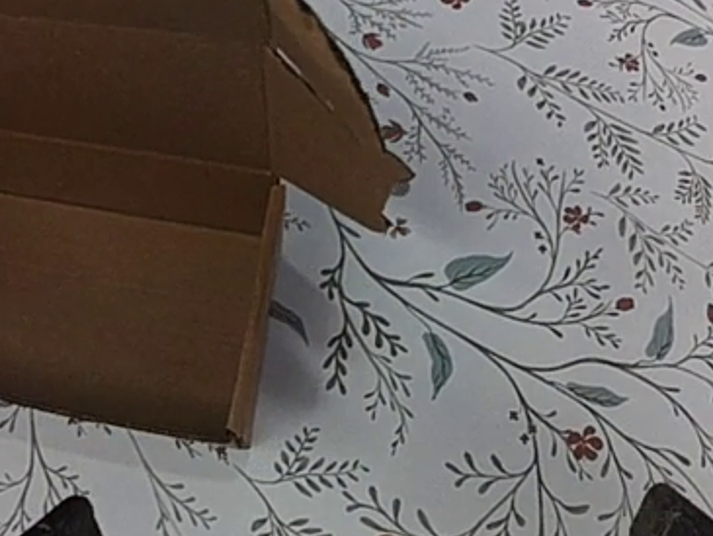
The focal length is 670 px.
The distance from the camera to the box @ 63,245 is 11 inches.
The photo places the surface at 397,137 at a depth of 12 inches.
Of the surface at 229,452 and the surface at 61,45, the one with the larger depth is the surface at 229,452.
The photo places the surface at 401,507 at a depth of 10 inches.
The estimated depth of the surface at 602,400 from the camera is 11 inches.
